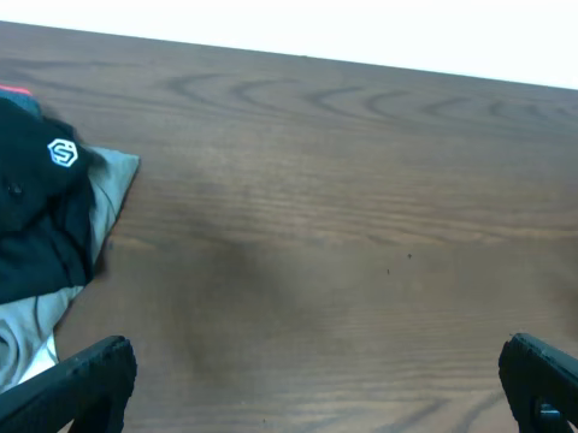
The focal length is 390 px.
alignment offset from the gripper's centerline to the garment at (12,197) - 21.9 centimeters left, then 3.7 centimeters down
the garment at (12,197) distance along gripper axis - 18.3 centimeters
